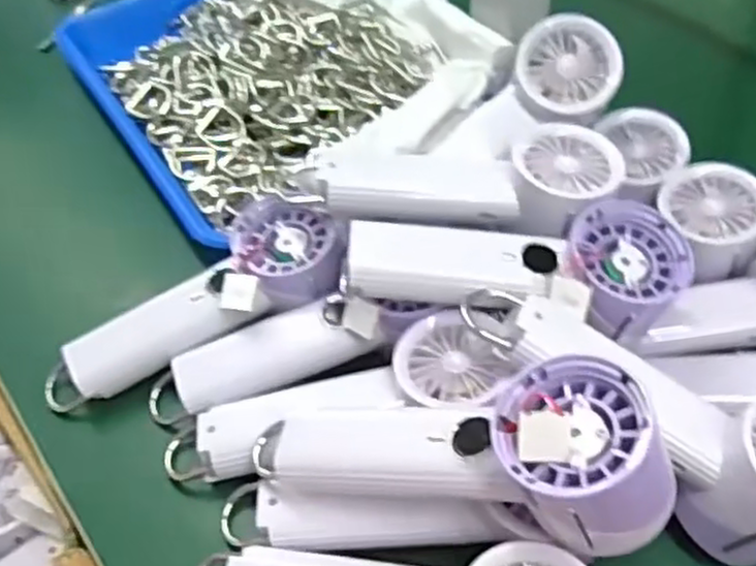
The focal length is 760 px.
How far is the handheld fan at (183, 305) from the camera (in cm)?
45.4
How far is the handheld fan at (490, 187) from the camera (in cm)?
44.9
